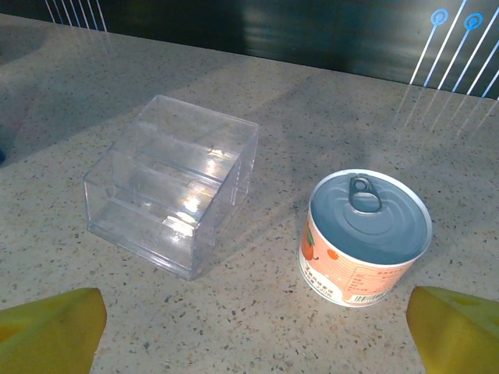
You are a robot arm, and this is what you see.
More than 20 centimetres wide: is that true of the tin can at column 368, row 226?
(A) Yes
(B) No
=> (B)
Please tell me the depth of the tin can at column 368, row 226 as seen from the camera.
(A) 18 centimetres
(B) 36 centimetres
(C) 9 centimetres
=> (A)
